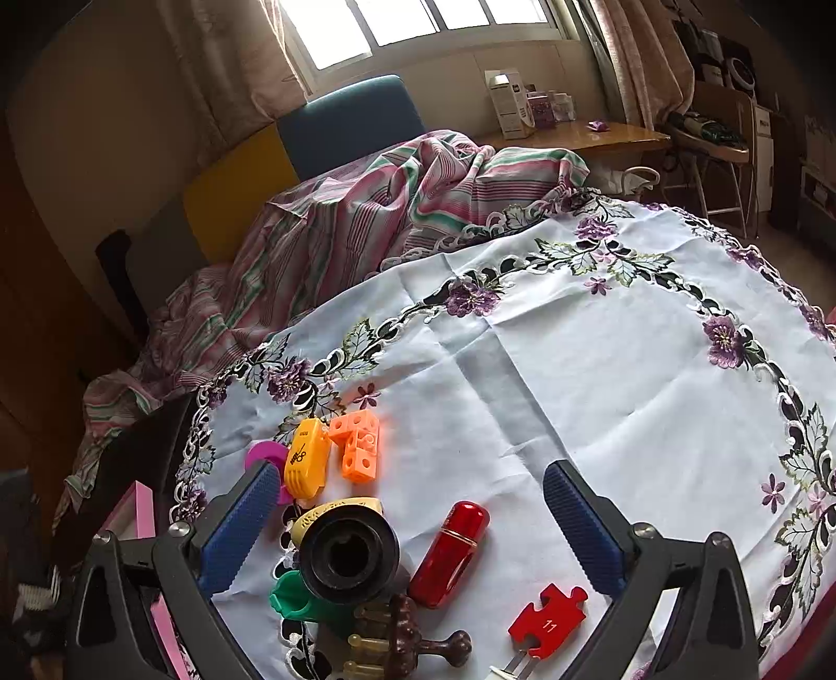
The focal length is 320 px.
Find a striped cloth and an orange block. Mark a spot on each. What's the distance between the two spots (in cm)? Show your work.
Striped cloth: at (323, 235), depth ~ 51.7 cm
Orange block: at (340, 428), depth ~ 26.8 cm
Offset in the image plane ~ 29.8 cm
Depth offset = 51.7 - 26.8 = 24.9 cm
Total distance = sqrt(offset in the image plane**2 + depth offset**2) = sqrt(29.8**2 + 24.9**2) = 38.8 cm
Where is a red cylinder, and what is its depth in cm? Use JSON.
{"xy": [451, 553], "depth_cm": 16.6}
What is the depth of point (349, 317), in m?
0.402
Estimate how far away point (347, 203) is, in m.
0.468
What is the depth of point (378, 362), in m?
0.327
